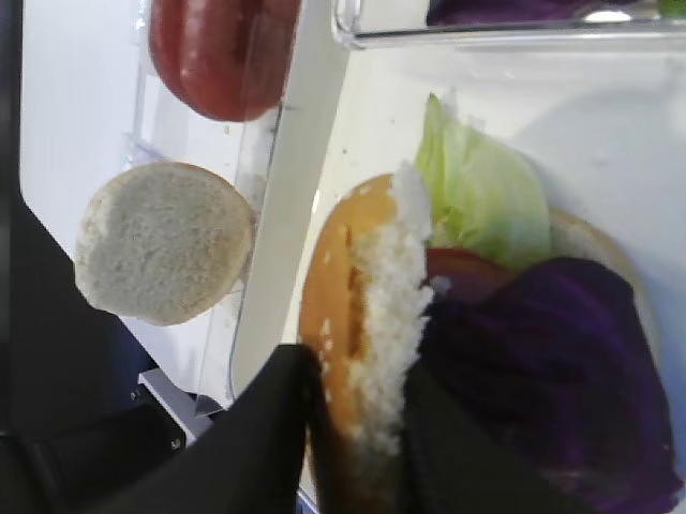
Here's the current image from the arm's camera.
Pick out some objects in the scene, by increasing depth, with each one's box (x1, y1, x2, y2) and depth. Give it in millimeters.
- purple cabbage leaf: [420, 258, 683, 514]; 130 mm
- red tomato: [427, 248, 514, 304]; 148 mm
- white bread bun half: [551, 209, 660, 365]; 153 mm
- clear plastic container: [284, 45, 686, 473]; 158 mm
- green lettuce leaf: [416, 94, 551, 271]; 166 mm
- clear plastic container: [332, 0, 686, 50]; 198 mm
- red tomato: [149, 0, 300, 122]; 229 mm
- white bread bun half: [74, 162, 254, 326]; 256 mm
- white tray: [20, 0, 346, 410]; 436 mm

